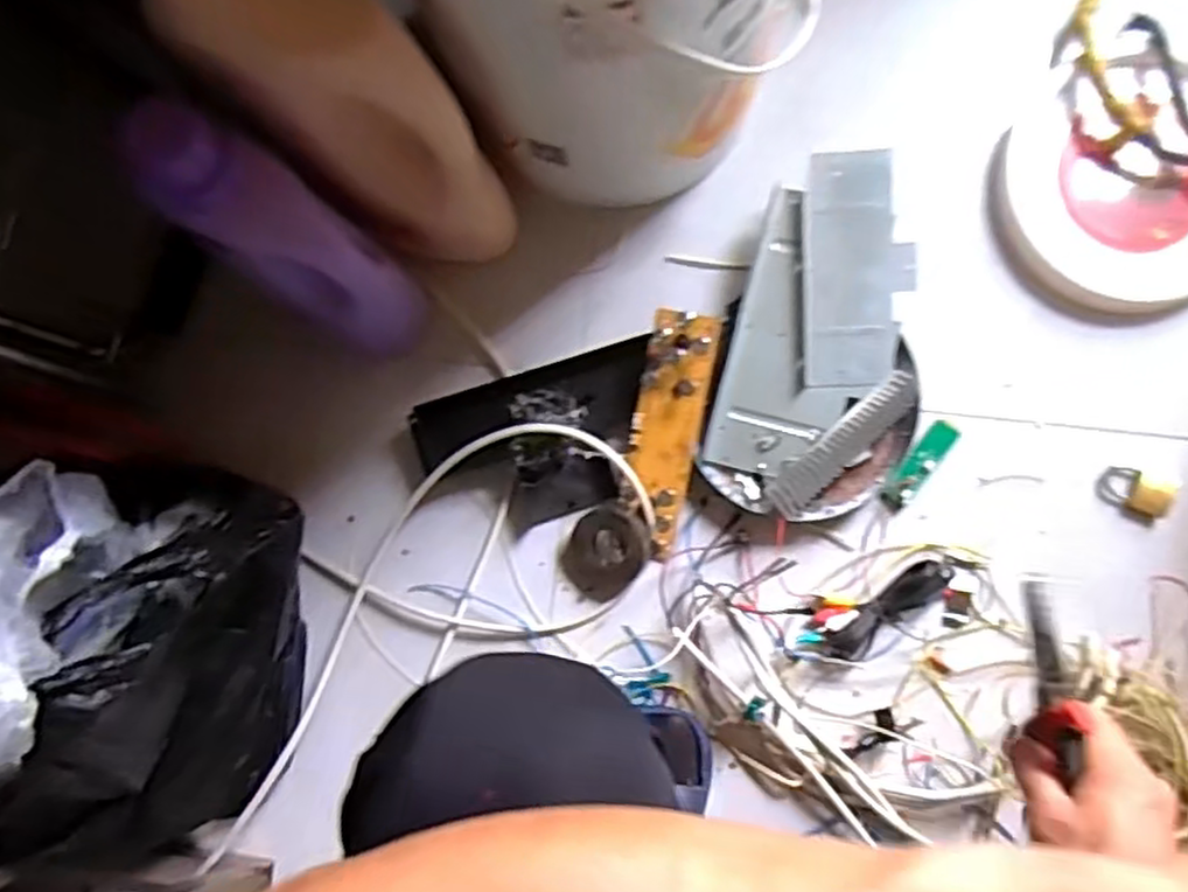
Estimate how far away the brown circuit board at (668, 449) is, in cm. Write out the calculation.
Opposite edges: (710, 315), (657, 560)
True span ~ 21.3 cm
Span in pixels = sqrt((710 - 657)**2 + (560 - 315)**2) = 251 px
Focal length ~ 840 px
Depth = focal length * true span / span in pixels = 840 * 21.3 / 251 = 71.3 cm
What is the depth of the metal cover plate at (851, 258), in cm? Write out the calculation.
Opposite edges: (857, 151), (857, 398)
True span ~ 20.8 cm
Span in pixels = 398 - 151 = 247 px
Depth = focal length * true span / span in pixels = 840 * 20.8 / 247 = 70.7 cm
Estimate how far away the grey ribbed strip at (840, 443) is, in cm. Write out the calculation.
Opposite edges: (767, 512), (916, 379)
True span ~ 16.8 cm
Span in pixels = sqrt((916 - 767)**2 + (512 - 379)**2) = 200 px
Depth = focal length * true span / span in pixels = 840 * 16.8 / 200 = 70.6 cm
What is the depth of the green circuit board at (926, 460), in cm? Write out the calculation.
Opposite edges: (950, 423), (885, 505)
True span ~ 9.1 cm
Span in pixels = sqrt((950 - 885)**2 + (505 - 423)**2) = 105 px
Depth = focal length * true span / span in pixels = 840 * 9.1 / 105 = 72.8 cm
